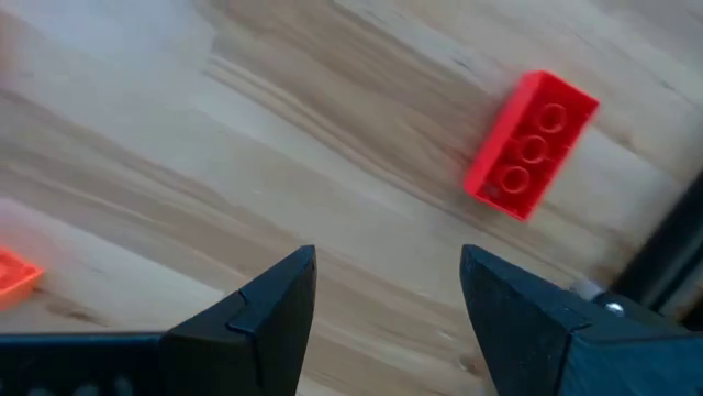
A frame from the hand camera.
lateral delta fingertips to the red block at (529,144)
right: 71 mm

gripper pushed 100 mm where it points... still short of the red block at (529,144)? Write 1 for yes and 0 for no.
0

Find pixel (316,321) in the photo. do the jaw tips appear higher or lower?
higher

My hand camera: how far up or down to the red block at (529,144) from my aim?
up: 21 mm

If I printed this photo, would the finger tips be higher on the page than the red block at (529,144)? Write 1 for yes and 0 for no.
0

